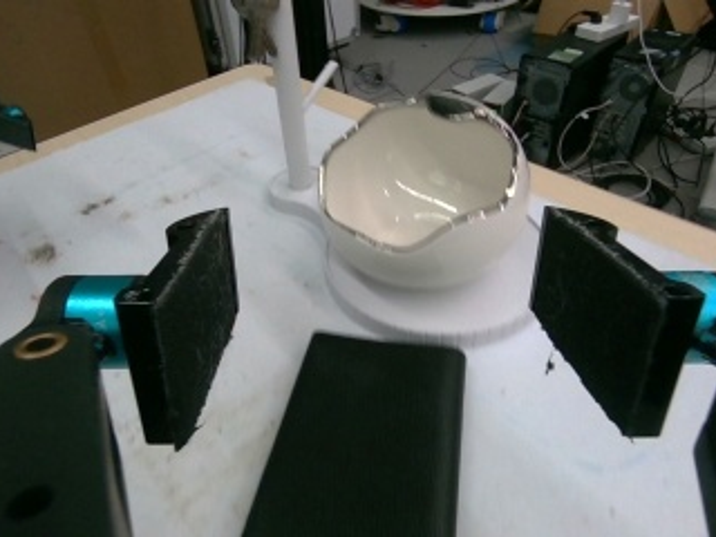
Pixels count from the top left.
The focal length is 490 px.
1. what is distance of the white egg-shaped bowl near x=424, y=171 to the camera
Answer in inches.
Depth: 14.2 in.
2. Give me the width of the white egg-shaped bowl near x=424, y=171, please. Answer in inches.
The white egg-shaped bowl near x=424, y=171: about 4.9 in.
